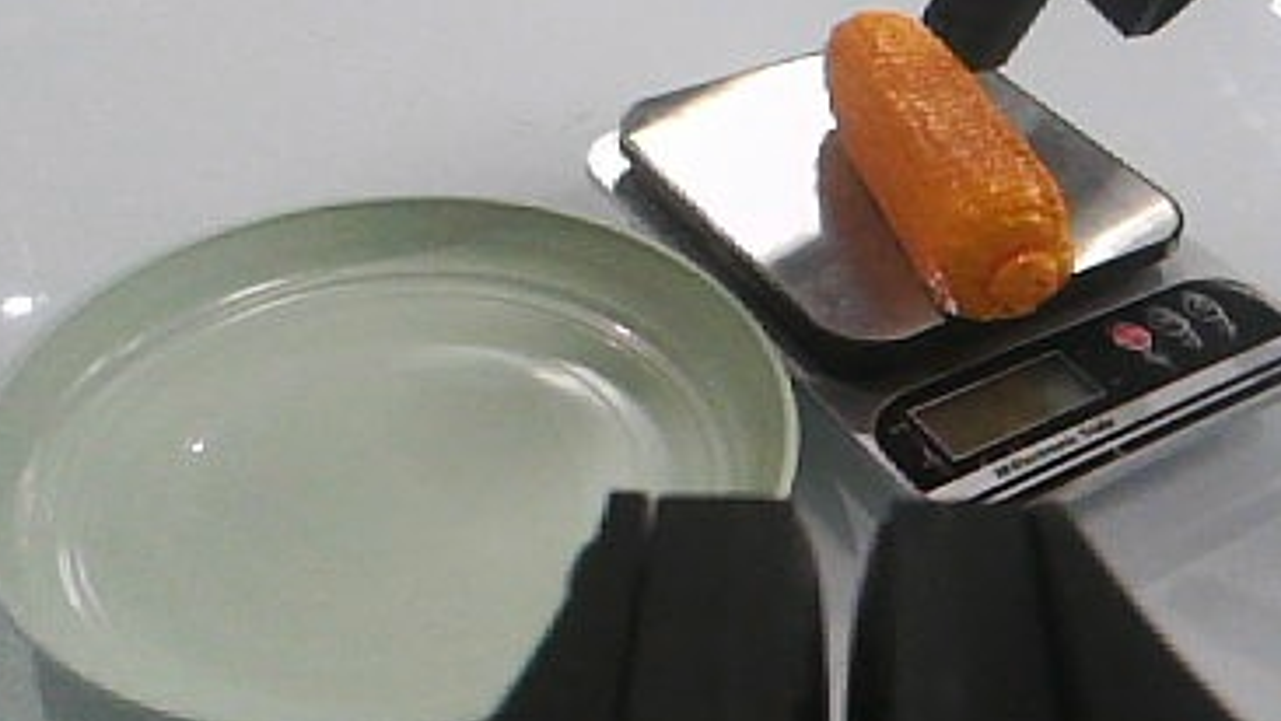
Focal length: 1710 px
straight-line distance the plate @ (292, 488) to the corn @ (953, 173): 7 in.
